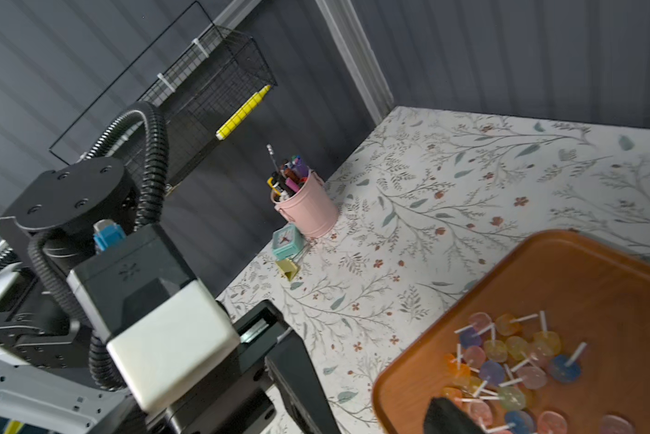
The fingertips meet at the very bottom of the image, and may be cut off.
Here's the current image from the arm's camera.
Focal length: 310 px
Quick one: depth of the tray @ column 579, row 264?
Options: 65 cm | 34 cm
34 cm
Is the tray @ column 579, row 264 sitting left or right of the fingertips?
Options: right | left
right
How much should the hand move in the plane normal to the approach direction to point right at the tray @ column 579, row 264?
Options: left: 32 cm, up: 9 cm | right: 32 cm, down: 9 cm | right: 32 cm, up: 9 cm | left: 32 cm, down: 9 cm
right: 32 cm, down: 9 cm
